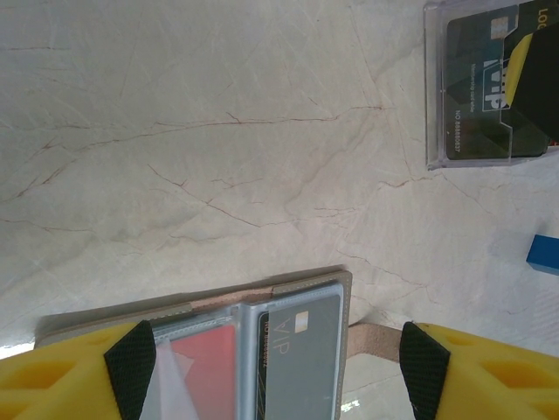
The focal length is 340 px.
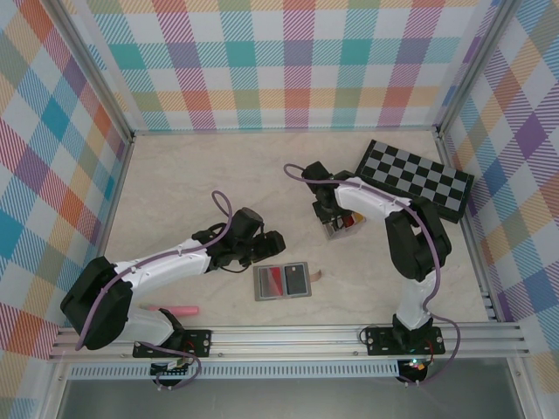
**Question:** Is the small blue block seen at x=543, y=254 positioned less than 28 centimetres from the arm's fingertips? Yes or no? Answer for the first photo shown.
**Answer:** no

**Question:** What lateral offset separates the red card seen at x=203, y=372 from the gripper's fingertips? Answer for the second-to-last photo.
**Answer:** 3 centimetres left

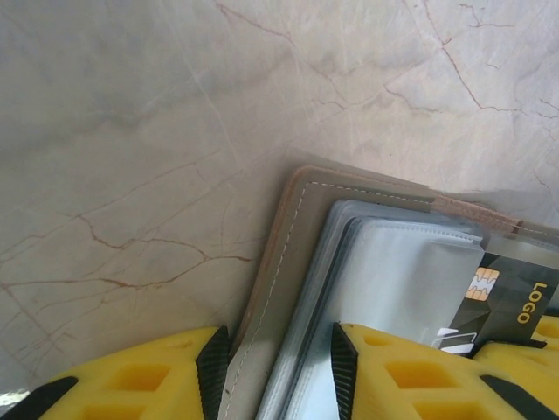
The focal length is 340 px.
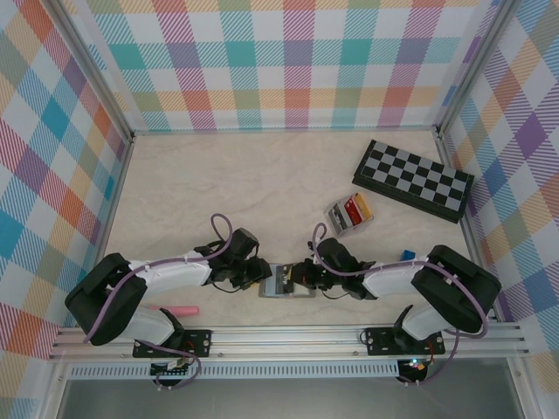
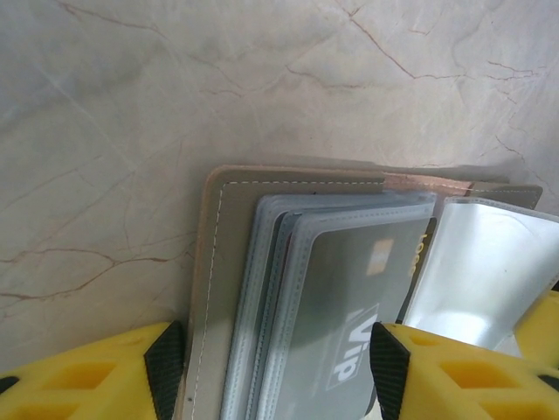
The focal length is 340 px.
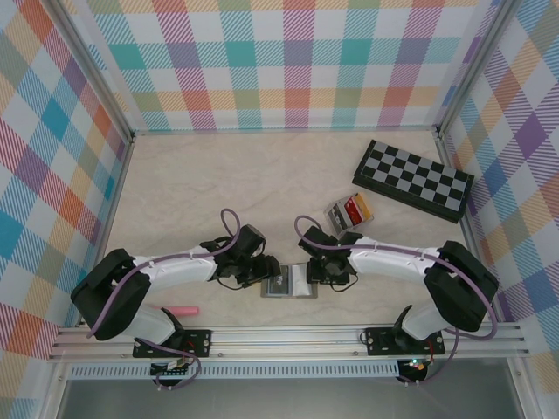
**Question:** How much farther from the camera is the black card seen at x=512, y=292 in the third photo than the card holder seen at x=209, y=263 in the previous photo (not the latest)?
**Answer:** 3 centimetres

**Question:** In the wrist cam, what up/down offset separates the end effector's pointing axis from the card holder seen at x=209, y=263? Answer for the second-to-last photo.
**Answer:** 2 centimetres up

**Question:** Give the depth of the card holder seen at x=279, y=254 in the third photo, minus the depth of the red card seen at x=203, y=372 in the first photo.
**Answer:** -7 centimetres

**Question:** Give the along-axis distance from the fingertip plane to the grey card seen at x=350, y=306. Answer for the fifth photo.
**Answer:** approximately 1 centimetre

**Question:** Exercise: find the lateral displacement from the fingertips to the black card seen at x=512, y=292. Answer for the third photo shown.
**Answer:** 8 centimetres right

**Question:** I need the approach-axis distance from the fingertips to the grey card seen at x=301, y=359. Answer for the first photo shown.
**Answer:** approximately 6 centimetres

